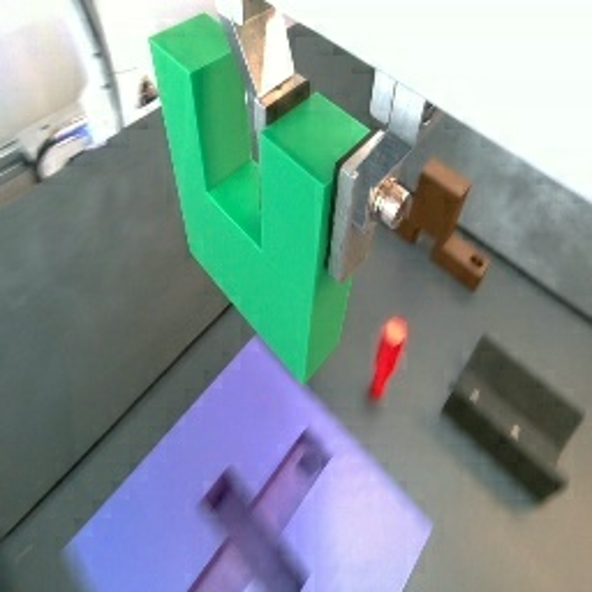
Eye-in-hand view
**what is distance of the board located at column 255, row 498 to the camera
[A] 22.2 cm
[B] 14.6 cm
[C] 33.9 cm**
[C] 33.9 cm

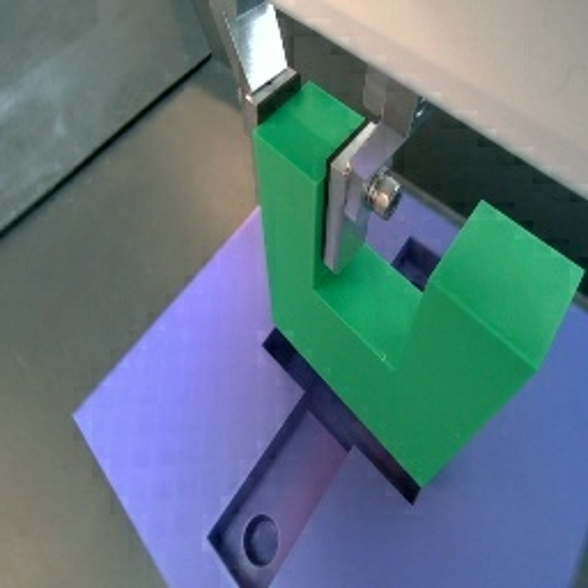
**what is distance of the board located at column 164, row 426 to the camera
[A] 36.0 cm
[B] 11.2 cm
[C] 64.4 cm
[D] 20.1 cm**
[D] 20.1 cm

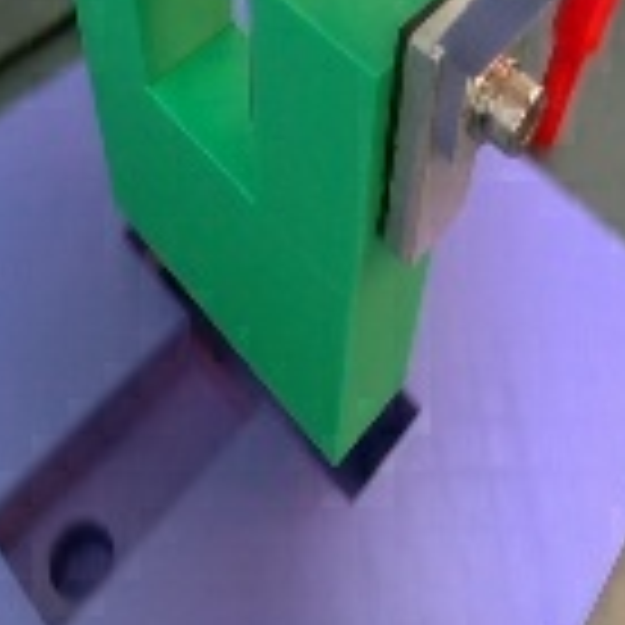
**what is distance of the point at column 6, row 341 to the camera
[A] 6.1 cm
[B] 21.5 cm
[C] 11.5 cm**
[B] 21.5 cm

